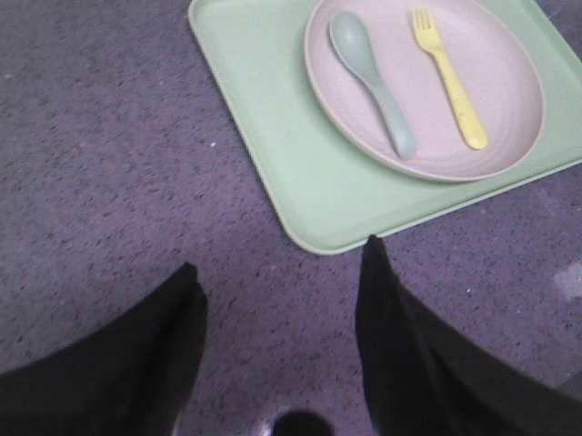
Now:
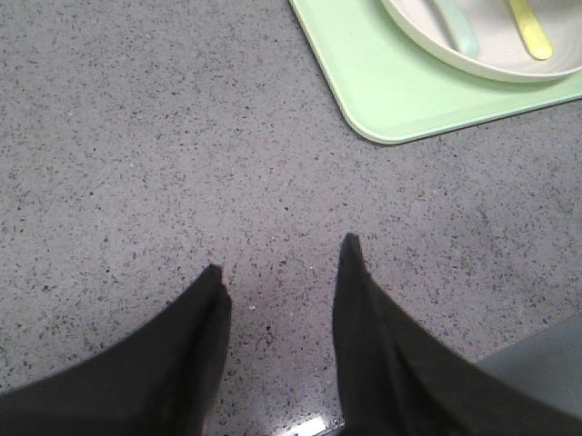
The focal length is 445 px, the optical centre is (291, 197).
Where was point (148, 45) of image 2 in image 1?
[79, 161]
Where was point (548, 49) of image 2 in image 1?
[484, 138]
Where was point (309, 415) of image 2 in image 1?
out of view
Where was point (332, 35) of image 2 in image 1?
[271, 135]
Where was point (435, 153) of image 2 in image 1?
hidden
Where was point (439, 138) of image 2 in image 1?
hidden
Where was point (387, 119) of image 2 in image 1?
[327, 225]
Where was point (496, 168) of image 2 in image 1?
[435, 269]
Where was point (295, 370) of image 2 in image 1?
out of view
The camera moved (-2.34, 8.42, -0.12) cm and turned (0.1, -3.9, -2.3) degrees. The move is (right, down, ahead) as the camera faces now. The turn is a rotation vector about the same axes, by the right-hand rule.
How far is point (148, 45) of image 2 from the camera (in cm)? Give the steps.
Match in image 1: (79, 161)
Lens distortion: small
With the camera's turn undone = (79, 161) rotated by (-0.1, 3.9, 2.3) degrees = (117, 155)
Parallax in y = 155 − 45 = 110 px
Pixels from centre = 155 − 197 = -42 px
Depth = (focal length × move down − pixels from centre × move ahead) ÷ parallax = (445 × 8.42 − (-42) × (-0.12)) ÷ 110 = (3746.9 − 5.04) ÷ 110 = 3741.86 ÷ 110 = 34.0 cm
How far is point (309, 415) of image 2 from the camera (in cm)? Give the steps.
Match in image 1: out of view, so can't triangulate
Depth by eye ≈ 24.8 cm
